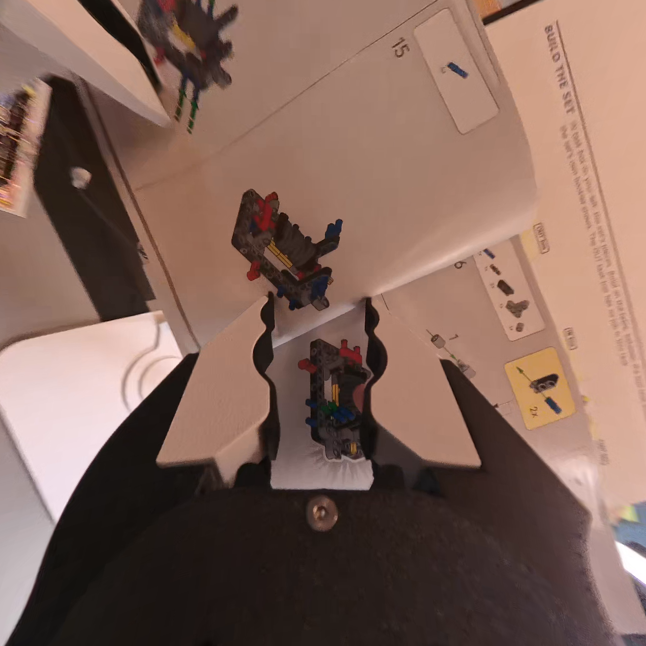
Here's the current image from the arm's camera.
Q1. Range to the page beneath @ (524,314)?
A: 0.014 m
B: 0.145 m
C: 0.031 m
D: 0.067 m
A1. B: 0.145 m

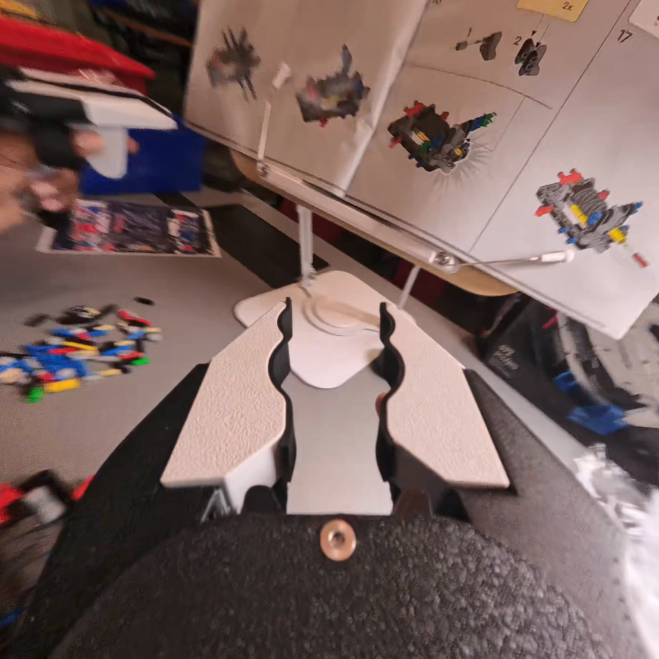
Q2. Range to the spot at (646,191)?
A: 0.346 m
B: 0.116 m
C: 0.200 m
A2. C: 0.200 m

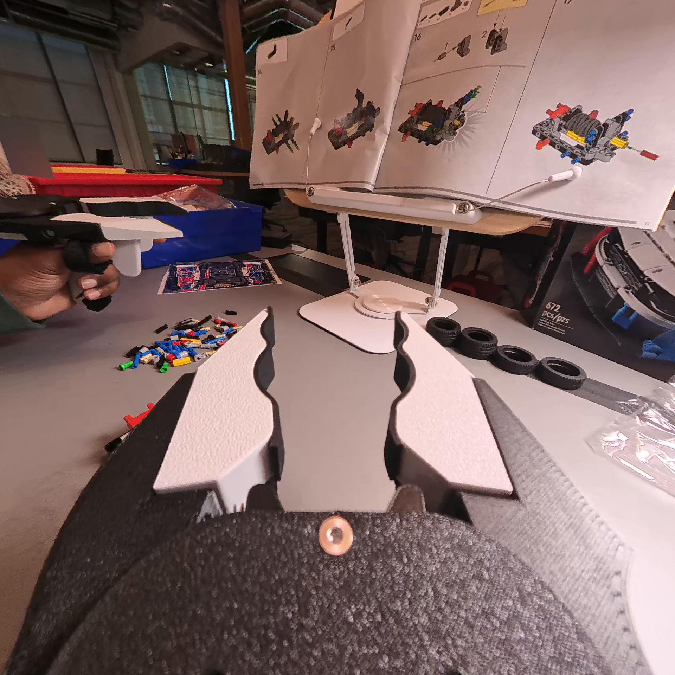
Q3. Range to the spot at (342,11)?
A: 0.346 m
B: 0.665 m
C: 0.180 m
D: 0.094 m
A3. A: 0.346 m

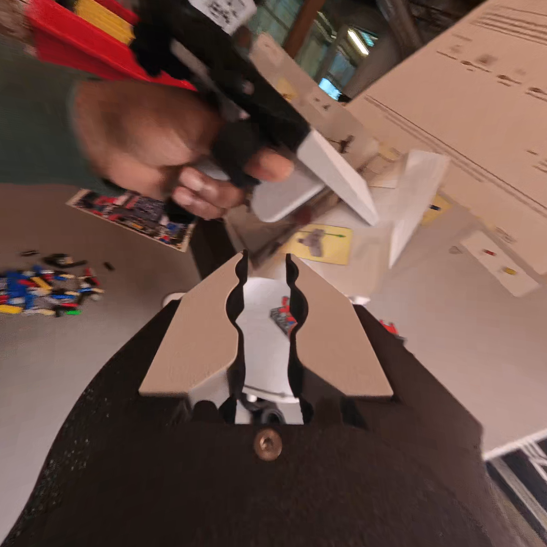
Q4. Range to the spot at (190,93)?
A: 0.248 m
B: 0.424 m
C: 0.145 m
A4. C: 0.145 m

